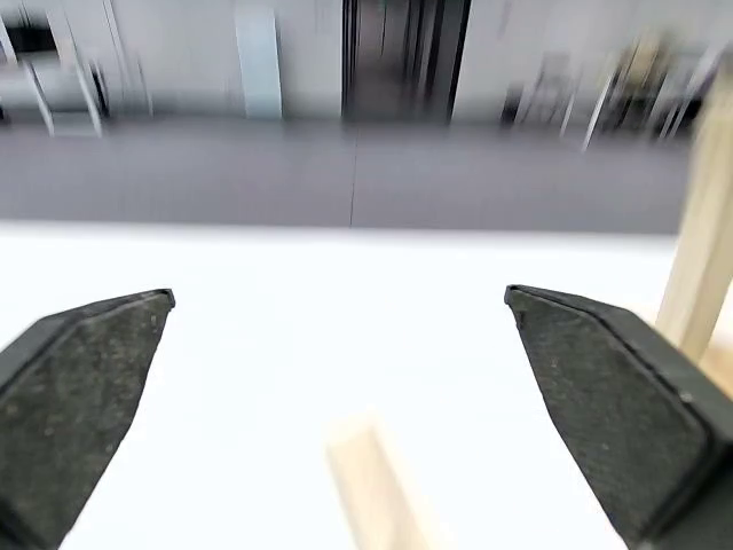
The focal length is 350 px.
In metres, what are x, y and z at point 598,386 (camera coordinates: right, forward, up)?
(0.045, 0.064, -0.019)

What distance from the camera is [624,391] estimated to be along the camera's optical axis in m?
0.06

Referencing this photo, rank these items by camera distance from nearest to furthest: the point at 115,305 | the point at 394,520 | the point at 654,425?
the point at 654,425 → the point at 115,305 → the point at 394,520

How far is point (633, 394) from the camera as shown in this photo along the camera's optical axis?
57 millimetres

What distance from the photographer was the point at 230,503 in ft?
0.60

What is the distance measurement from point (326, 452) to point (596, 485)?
16.1 centimetres

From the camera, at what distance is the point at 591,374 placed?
0.07m

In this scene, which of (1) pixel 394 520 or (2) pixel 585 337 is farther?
(1) pixel 394 520

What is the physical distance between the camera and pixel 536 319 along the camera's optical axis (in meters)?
0.08

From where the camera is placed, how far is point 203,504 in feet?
0.60

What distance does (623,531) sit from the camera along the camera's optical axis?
61mm

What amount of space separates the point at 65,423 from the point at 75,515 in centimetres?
1.9

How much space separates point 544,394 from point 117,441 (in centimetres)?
9.8

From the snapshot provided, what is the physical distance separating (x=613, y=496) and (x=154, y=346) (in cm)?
10.5

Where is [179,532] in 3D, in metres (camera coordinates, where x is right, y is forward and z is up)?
(-0.089, 0.174, -0.124)

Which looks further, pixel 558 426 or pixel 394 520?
pixel 394 520

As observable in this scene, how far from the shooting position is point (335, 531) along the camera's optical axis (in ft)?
0.57

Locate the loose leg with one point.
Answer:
[369, 481]
